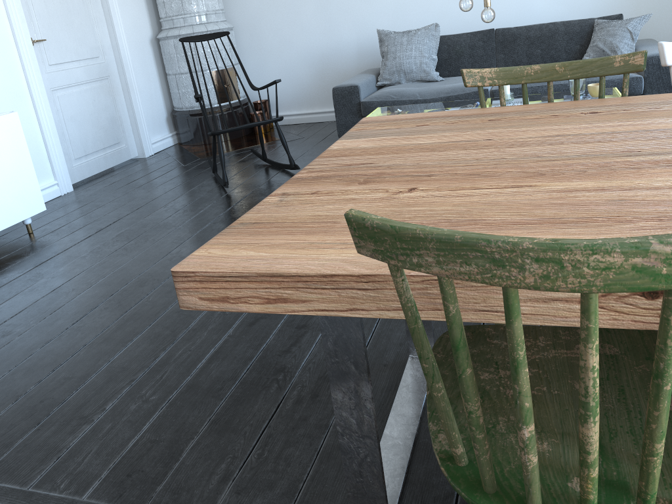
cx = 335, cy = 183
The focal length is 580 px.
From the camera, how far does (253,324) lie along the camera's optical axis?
207 cm

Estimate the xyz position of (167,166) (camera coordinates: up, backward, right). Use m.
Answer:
(0.14, -4.80, -1.40)

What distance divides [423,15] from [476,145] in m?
4.20

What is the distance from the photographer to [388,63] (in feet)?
15.4

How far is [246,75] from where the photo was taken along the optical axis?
4.29 m

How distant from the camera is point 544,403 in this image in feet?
2.76

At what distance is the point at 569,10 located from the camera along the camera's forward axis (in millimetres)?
4793

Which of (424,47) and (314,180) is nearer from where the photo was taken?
(314,180)

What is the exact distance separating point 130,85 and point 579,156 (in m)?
4.71

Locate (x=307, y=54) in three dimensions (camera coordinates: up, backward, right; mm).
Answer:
(1254, -5617, -277)

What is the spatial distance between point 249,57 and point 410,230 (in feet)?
18.0

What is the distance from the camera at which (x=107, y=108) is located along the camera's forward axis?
4.95m

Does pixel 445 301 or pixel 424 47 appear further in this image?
pixel 424 47

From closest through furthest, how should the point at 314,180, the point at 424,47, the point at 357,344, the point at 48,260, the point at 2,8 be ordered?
the point at 357,344 < the point at 314,180 < the point at 48,260 < the point at 2,8 < the point at 424,47

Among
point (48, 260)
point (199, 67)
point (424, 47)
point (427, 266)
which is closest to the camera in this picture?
point (427, 266)

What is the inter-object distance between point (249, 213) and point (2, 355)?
5.41ft

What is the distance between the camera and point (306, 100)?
5.77 meters

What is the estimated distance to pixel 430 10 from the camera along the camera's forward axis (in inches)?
202

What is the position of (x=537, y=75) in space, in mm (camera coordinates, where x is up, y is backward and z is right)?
(295, -1586, 552)

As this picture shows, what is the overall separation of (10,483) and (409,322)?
54.2 inches

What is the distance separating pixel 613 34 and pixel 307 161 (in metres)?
2.38

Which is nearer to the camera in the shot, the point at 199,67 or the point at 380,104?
the point at 380,104

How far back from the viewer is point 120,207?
150 inches
